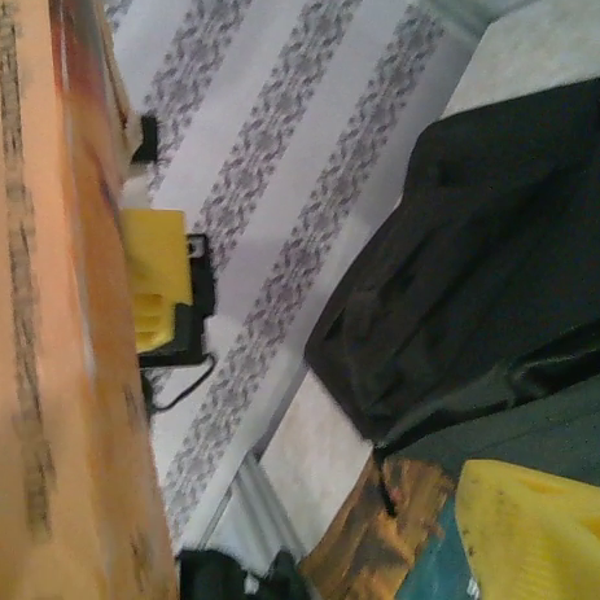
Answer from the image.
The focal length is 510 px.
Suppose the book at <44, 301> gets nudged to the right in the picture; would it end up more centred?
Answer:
yes
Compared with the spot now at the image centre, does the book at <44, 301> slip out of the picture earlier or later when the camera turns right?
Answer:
earlier
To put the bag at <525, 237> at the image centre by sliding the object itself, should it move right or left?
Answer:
left
